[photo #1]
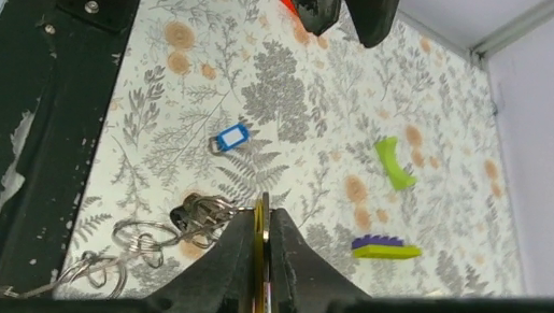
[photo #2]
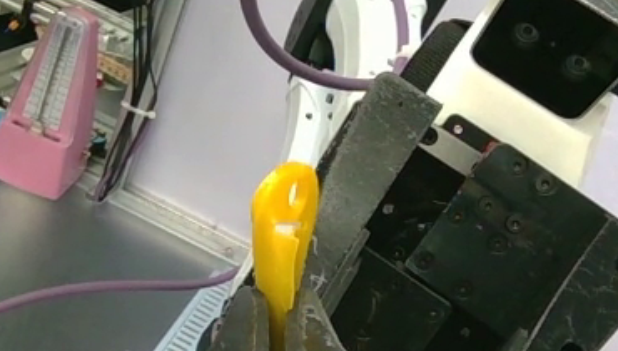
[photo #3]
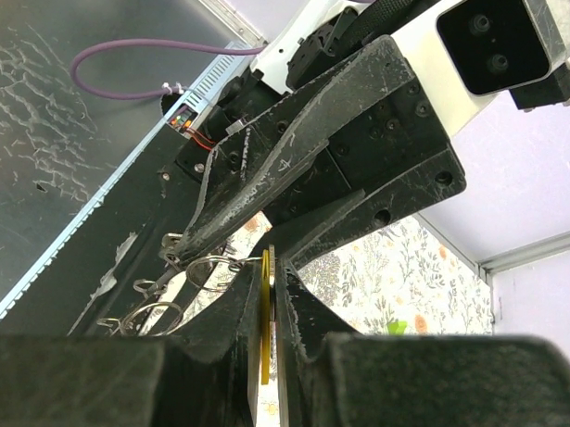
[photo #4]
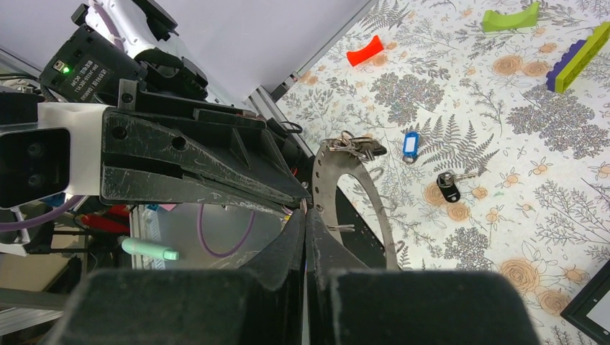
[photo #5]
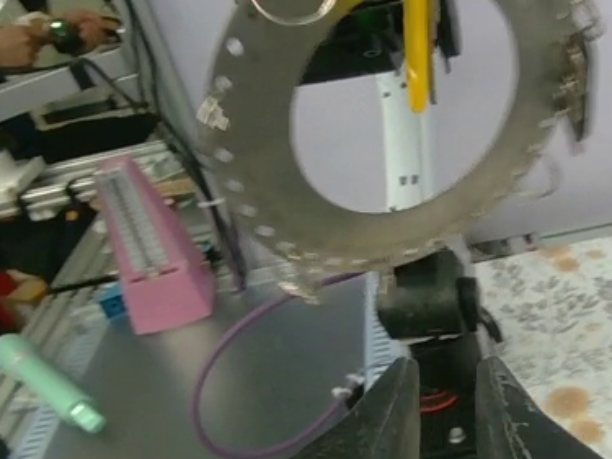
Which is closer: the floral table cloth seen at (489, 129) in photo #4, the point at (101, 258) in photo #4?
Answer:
floral table cloth seen at (489, 129) in photo #4
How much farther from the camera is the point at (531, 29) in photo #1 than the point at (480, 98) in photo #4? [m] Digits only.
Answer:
0.465
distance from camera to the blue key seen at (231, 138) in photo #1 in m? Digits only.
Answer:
0.544
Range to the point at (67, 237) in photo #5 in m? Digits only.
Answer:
1.435
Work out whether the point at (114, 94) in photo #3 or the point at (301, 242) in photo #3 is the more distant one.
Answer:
point at (114, 94) in photo #3
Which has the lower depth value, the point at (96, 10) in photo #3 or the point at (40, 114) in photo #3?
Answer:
point at (40, 114) in photo #3
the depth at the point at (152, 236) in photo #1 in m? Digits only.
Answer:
0.453
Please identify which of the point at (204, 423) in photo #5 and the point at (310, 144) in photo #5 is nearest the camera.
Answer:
point at (204, 423) in photo #5
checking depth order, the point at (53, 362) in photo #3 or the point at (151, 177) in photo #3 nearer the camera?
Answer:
point at (53, 362) in photo #3
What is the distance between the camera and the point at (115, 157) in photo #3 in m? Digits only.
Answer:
0.507
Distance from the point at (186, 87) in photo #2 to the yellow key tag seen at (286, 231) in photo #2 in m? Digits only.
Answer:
0.720
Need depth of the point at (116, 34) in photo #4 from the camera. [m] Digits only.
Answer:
0.372
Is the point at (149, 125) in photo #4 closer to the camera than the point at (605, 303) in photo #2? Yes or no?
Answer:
Yes.
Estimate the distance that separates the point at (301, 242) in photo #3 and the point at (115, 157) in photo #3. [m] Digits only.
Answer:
0.418
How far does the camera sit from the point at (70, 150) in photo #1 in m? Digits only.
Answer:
0.438
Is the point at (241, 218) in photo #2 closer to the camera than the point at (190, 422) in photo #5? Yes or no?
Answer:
No.
